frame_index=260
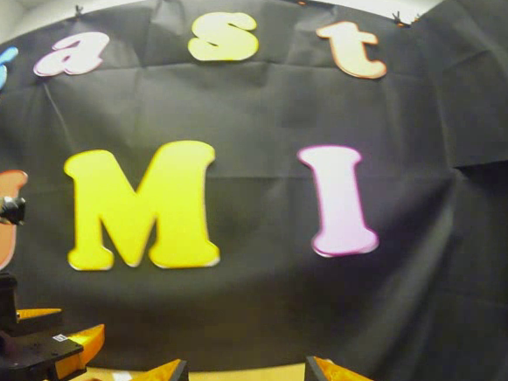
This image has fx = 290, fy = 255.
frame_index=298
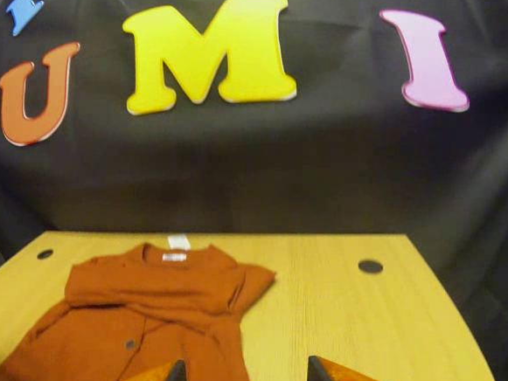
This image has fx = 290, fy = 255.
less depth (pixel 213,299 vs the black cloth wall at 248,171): Pixel 213,299
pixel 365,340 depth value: 33.2 centimeters
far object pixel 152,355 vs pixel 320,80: Pixel 320,80
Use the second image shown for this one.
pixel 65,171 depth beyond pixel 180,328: 25.3 centimeters
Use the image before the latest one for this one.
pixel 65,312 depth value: 51.0 centimeters
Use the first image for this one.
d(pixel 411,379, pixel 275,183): 82.9 centimeters
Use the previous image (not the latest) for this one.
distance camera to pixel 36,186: 56.6 centimeters
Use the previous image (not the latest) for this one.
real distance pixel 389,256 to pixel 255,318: 40.0 centimeters
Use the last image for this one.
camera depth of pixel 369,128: 53.8 centimeters
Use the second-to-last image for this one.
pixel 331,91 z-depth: 73.1 centimeters
